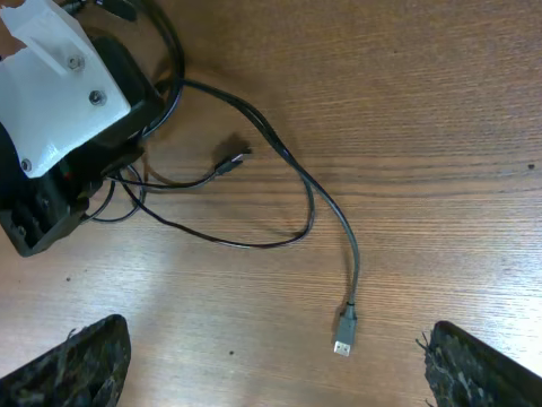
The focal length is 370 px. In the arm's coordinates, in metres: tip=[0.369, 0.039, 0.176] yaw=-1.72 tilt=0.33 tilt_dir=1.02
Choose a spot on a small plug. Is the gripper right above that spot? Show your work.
Small plug: at (347, 322)
Where the gripper would land: (362, 180)
Gap right in the picture ≈ -0.003 m
Gap up in the picture ≈ -0.119 m
Picture right, in the arm's axes = (cos(yaw), sin(yaw)) = (cos(-1.72), sin(-1.72)) = (-0.149, -0.989)
Picture up, in the arm's axes = (-sin(yaw), cos(yaw)) = (0.989, -0.149)
Move = gap right × picture right + gap up × picture up = -0.003 × (-0.149, -0.989) + (-0.119) × (0.989, -0.149) = (-0.117, 0.021) m
Target = tip + move = (0.369, 0.039) + (-0.117, 0.021) = (0.252, 0.060) m
Distance to move = √((-0.117)² + 0.021²) = 0.119 m
Lined up (within 0.02 m)? 0.119 ≥ 0.02, so no
